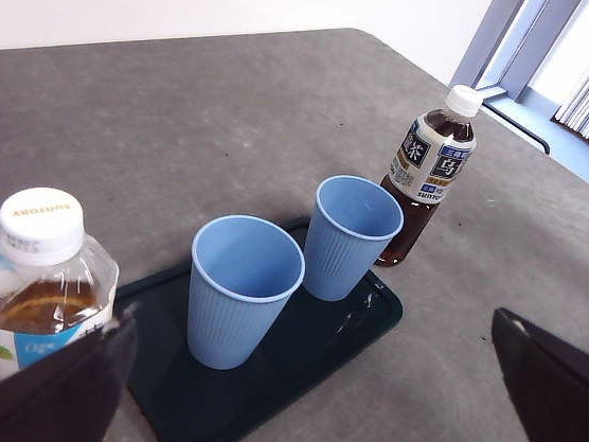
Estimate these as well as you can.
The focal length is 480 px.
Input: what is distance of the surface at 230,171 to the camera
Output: Around 57.9 centimetres
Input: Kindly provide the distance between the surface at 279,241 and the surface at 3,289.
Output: Around 20.1 centimetres
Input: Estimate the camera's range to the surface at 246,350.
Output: Around 38.1 centimetres
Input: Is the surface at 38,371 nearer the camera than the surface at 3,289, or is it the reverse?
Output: The surface at 38,371
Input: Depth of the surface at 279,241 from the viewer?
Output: Around 37.3 centimetres
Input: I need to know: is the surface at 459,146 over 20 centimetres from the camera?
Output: Yes
